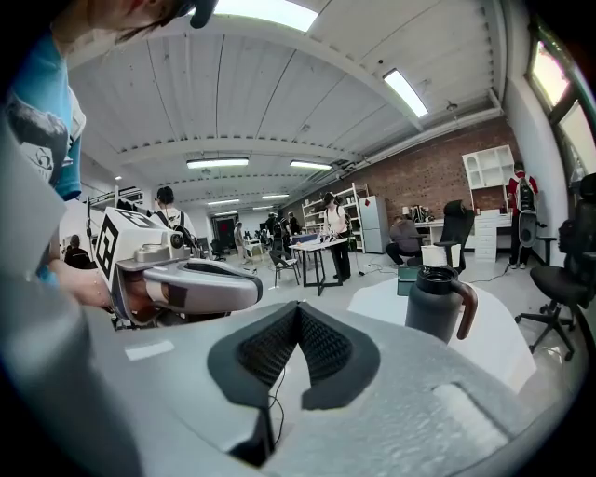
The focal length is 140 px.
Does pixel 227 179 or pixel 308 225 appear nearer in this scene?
pixel 227 179

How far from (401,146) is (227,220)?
5.847 m

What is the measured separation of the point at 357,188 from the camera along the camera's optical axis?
3708 millimetres

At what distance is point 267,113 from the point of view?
1.764 metres

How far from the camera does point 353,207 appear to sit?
4077 mm

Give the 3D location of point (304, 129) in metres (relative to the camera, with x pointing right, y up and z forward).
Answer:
(0.129, 1.982, 2.308)

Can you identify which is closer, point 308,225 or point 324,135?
point 324,135

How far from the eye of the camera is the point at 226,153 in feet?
8.538

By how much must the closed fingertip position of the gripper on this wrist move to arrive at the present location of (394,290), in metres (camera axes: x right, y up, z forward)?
(0.439, -0.202, 0.428)

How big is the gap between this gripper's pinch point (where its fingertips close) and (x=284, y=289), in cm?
247.4

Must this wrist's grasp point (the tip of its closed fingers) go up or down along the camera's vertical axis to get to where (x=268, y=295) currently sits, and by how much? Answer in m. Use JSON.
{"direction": "down", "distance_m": 0.999}

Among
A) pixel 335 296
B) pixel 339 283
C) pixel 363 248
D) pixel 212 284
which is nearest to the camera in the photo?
pixel 212 284

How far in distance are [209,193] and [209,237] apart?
5.436 ft

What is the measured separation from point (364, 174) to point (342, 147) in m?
1.160

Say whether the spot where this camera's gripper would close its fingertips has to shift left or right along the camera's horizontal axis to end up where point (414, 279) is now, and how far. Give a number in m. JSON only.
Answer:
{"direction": "right", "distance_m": 0.467}

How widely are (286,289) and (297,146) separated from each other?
2940 millimetres

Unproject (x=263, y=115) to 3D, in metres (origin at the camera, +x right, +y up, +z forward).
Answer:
(-0.548, 1.853, 1.782)

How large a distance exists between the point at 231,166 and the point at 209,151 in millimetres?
831

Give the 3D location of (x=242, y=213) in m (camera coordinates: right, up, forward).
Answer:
(-2.252, 0.800, 5.450)

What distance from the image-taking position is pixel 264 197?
5493 millimetres

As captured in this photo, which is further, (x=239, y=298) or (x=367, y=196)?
(x=367, y=196)

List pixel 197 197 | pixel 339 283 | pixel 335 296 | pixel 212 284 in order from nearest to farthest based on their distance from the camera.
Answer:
pixel 212 284 < pixel 335 296 < pixel 339 283 < pixel 197 197

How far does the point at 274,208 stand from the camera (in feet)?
18.985

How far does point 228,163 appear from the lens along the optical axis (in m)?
2.448

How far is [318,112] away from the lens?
1876 millimetres

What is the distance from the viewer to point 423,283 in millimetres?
237

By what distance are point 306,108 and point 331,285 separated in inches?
112.65
